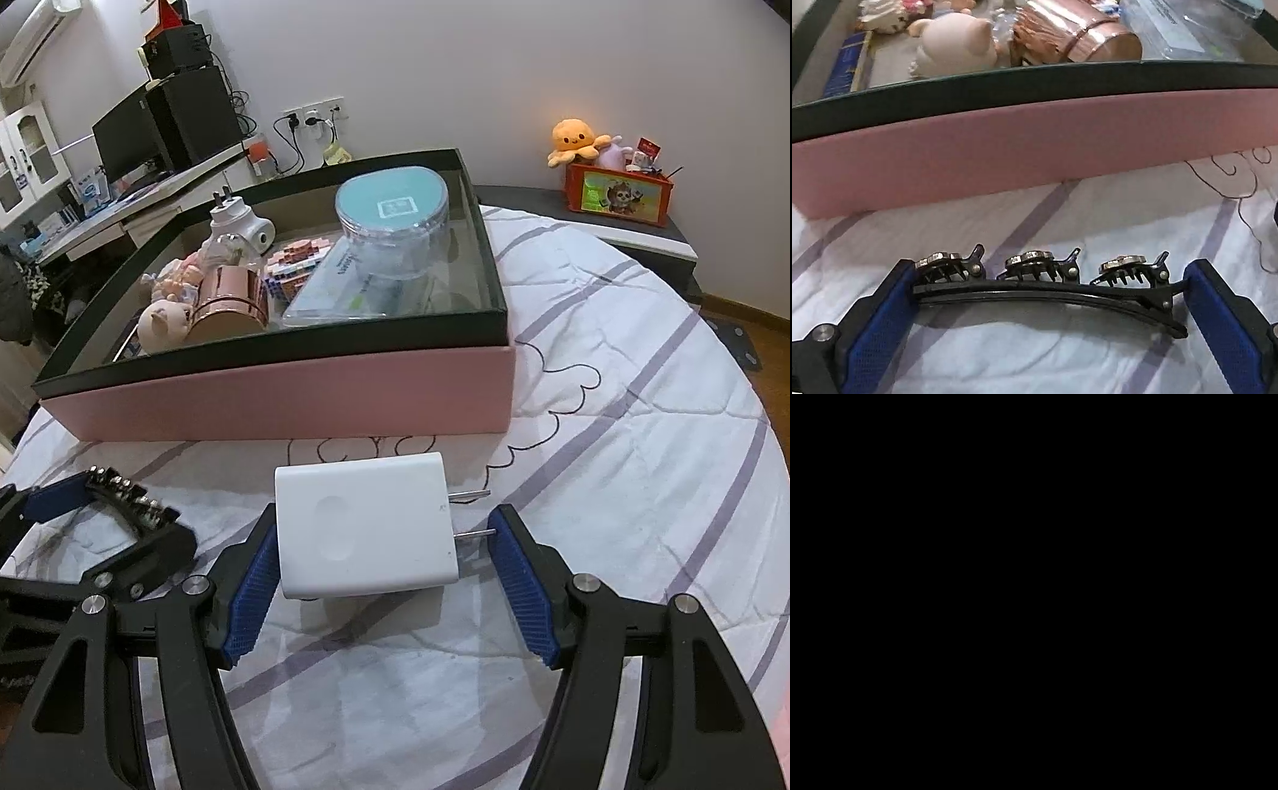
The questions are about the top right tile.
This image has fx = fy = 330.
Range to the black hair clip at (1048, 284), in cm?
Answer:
10.3cm
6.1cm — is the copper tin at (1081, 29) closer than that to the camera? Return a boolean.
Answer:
false
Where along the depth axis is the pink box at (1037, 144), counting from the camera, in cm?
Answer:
11.8cm
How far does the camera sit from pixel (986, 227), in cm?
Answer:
12.8cm
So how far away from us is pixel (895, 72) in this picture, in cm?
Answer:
17.4cm
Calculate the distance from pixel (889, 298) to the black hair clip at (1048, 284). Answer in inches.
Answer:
2.0in
